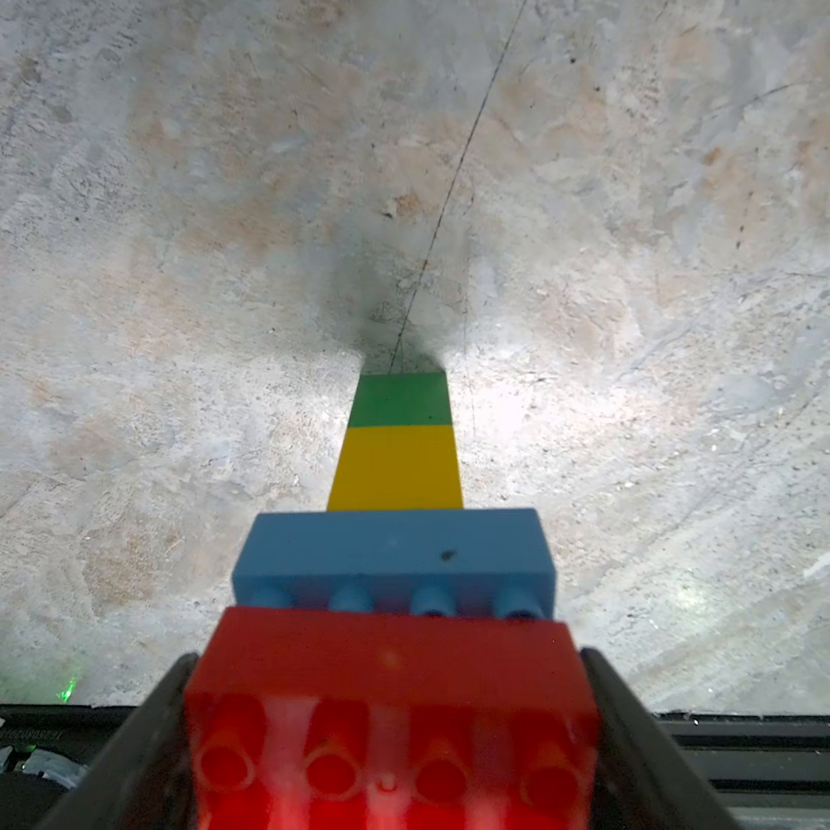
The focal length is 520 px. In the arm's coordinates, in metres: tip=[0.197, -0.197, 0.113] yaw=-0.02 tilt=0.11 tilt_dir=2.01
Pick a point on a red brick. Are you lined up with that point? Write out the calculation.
Red brick: pixel (384, 754)
Going straight down, the gripper lands at: (390, 671)
Error right in the image ≈ 0.000 m
Error up in the image ≈ 0.005 m, ignoring height (the point only appears below the landing spot because of the viewpoint)
Image right, in the arm's axes = (cos(yaw), sin(yaw)) = (cos(-0.02), sin(-0.02)) = (1.000, -0.020)
Image up, in the arm's axes = (-sin(yaw), cos(yaw)) = (0.020, 1.000)
Move = error right × image right + error up × image up = 0.000 × (1.000, -0.020) + 0.005 × (0.020, 1.000) = (0.000, 0.005) m
Target = tip + move = (0.197, -0.197) + (0.000, 0.005) = (0.197, -0.192) m
Distance to move = √(0.000² + 0.005²) = 0.005 m
Lined up (within 0.02 m)? 0.005 < 0.02, so yes
